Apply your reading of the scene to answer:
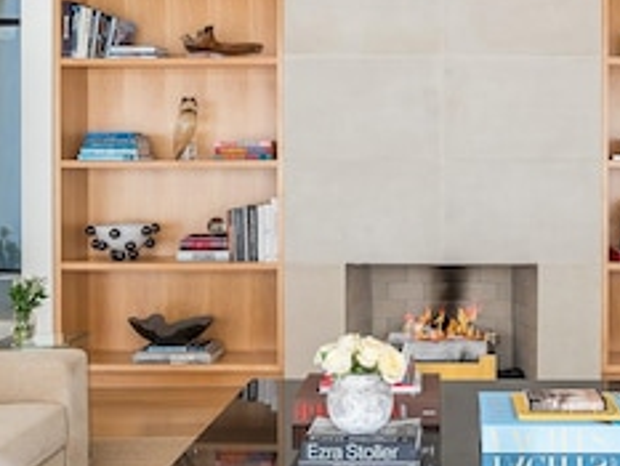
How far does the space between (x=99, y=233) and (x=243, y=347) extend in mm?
960

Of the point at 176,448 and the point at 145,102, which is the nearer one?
the point at 176,448

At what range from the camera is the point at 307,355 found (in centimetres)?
509

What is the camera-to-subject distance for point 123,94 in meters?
5.67

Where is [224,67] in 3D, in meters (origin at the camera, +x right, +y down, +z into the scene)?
(-0.44, -0.89, 5.56)

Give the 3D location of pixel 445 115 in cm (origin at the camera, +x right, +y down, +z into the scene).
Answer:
(66, -57, 493)

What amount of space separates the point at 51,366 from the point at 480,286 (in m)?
2.35

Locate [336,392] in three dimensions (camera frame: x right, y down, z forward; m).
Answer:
(0.07, 0.40, 2.60)

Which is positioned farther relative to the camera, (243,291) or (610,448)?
(243,291)

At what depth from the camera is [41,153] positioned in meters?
5.28

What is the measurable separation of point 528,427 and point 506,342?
271 centimetres

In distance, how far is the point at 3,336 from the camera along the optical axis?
20.2 feet

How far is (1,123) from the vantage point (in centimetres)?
911

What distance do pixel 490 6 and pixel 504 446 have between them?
283 cm

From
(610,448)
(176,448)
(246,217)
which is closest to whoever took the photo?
(610,448)

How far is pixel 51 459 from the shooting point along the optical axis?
11.7 ft

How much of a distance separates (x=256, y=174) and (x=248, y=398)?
2.35 m

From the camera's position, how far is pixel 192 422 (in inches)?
192

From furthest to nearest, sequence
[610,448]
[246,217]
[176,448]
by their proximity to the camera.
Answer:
1. [246,217]
2. [176,448]
3. [610,448]

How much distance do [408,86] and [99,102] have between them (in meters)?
1.75

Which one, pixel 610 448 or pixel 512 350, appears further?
pixel 512 350

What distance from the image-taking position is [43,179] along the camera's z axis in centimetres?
529

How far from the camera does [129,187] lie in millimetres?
5706
